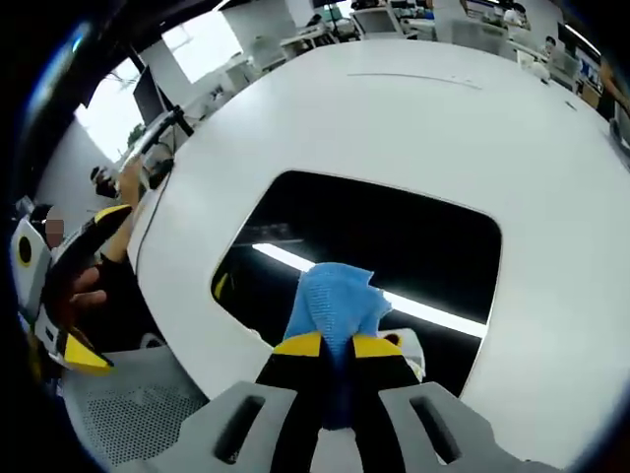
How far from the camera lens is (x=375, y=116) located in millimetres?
238

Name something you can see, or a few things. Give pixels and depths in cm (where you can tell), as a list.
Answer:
- cleaning cloth (336, 301): 10.6 cm
- mesh chair (128, 405)

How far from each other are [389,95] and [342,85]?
119 millimetres

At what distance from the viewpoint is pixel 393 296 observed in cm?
13.0

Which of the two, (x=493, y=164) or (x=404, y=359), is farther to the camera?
(x=493, y=164)

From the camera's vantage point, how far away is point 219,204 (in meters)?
0.241

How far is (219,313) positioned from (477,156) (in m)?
0.307

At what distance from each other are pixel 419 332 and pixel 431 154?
0.560 ft

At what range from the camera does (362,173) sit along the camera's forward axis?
0.634 feet

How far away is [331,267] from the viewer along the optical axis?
0.117m

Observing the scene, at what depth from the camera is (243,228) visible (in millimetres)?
200

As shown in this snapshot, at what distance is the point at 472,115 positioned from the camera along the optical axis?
197mm

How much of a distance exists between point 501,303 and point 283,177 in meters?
0.235

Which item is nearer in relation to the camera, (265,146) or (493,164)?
(493,164)

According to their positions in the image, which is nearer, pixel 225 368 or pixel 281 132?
pixel 225 368

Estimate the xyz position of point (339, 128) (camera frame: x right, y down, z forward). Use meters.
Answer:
(0.015, -0.148, 0.243)

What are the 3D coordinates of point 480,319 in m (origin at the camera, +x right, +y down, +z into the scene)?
(0.101, 0.052, 0.103)

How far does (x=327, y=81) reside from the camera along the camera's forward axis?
35.9cm
